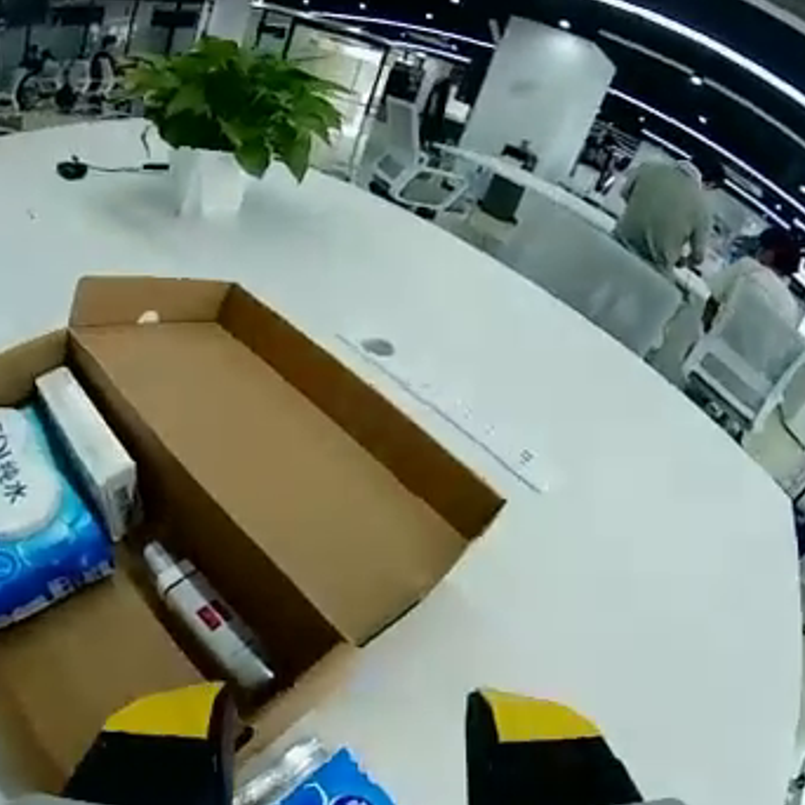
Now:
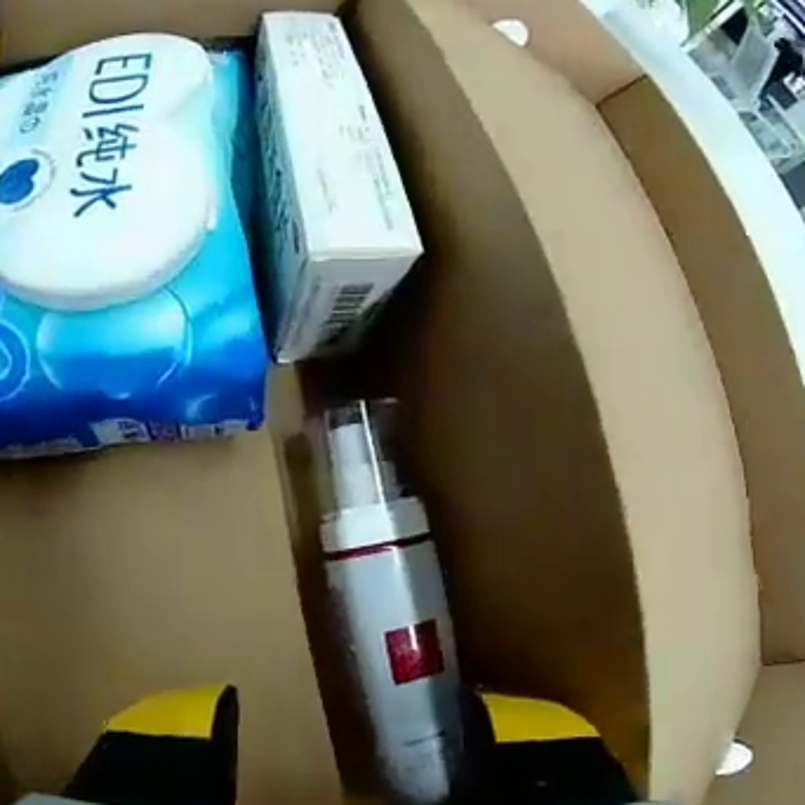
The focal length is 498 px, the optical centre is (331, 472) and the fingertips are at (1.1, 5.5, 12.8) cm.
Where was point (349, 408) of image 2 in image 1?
[146, 540]
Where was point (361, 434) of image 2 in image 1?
[154, 545]
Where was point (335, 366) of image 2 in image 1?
[135, 532]
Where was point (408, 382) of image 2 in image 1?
[165, 515]
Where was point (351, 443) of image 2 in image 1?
[152, 551]
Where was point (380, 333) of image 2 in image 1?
[146, 507]
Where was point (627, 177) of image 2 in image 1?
[234, 352]
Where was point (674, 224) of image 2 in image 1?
[271, 356]
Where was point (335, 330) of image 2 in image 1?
[126, 514]
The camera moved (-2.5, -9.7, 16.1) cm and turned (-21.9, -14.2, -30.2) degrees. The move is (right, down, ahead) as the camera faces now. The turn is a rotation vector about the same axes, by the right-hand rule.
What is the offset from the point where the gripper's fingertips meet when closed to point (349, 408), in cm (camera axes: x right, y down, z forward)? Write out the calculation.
Match in image 1: (146, 540)
Lens distortion: small
Corrected for the turn = (146, 540) rotated by (21.9, 14.2, 30.2) degrees = (308, 285)
Disparity in y = 285 − 408 = -123 px
Pixels from centre = 285 − 472 = -187 px
Depth = (focal length × move down − pixels from centre × move ahead) / disparity = (498 × (-9.7) − (-187) × 16.1) / (-123) = (-4830.6 − (-3010.7)) / (-123) = -1819.9 / (-123) = 14.8 cm
Right of the camera = (x − centre x) × depth / focal length = (349 − 331) × 14.8 / 498 = 0.5 cm
Down from the camera = (y − centre y) × depth / focal length = (408 − 472) × 14.8 / 498 = -1.9 cm
Offset = (right, down, depth) − fingertips = (0.5, -1.9, 14.8) − (1.1, 5.5, 12.8) = (-0.6, -7.4, 2.0) cm
Would the fingertips close on that exact spot? no
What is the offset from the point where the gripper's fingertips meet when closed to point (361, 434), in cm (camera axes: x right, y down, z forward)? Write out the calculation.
Match in image 1: (154, 545)
Lens distortion: small
Corrected for the turn = (154, 545) rotated by (21.9, 14.2, 30.2) degrees = (313, 293)
Disparity in y = 293 − 434 = -141 px
Pixels from centre = 293 − 472 = -179 px
Depth = (focal length × move down − pixels from centre × move ahead) / disparity = (498 × (-9.7) − (-179) × 16.1) / (-141) = (-4830.6 − (-2881.9)) / (-141) = -1948.7 / (-141) = 13.8 cm
Right of the camera = (x − centre x) × depth / focal length = (361 − 331) × 13.8 / 498 = 0.8 cm
Down from the camera = (y − centre y) × depth / focal length = (434 − 472) × 13.8 / 498 = -1.1 cm
Offset = (right, down, depth) − fingertips = (0.8, -1.1, 13.8) − (1.1, 5.5, 12.8) = (-0.3, -6.6, 1.0) cm
Would the fingertips close on that exact spot? no
